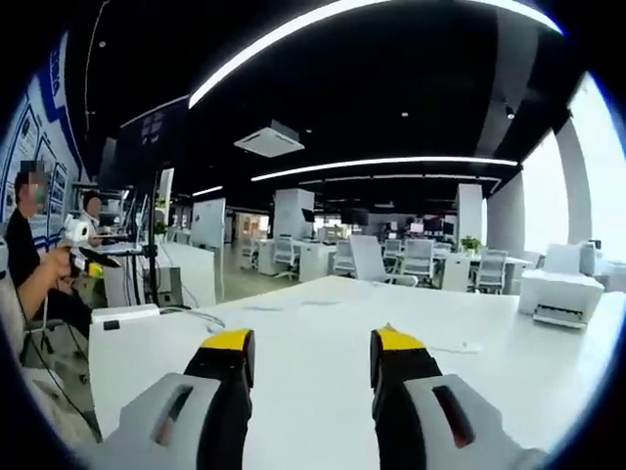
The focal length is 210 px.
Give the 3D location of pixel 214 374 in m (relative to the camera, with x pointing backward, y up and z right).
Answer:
(-0.061, -0.054, -0.038)

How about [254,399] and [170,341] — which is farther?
[170,341]

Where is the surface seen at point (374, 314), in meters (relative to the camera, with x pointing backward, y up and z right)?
(-0.614, -0.247, 0.199)

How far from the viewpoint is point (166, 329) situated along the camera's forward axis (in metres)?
0.37

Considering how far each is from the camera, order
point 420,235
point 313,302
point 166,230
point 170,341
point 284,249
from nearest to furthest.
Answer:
point 170,341, point 313,302, point 166,230, point 284,249, point 420,235

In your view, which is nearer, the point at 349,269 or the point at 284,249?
the point at 349,269

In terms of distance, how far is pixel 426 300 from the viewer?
744mm

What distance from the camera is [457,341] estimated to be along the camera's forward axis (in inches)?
15.01

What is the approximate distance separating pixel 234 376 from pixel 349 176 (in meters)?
5.08

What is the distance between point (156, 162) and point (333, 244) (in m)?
3.82

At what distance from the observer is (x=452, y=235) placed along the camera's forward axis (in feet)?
14.44

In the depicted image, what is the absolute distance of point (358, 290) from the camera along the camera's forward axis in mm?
913

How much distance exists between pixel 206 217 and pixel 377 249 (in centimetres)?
213.7

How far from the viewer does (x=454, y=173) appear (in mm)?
4080

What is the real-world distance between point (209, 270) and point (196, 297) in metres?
0.32

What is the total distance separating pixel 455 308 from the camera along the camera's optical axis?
1.991 feet

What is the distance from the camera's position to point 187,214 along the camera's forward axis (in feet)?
14.32
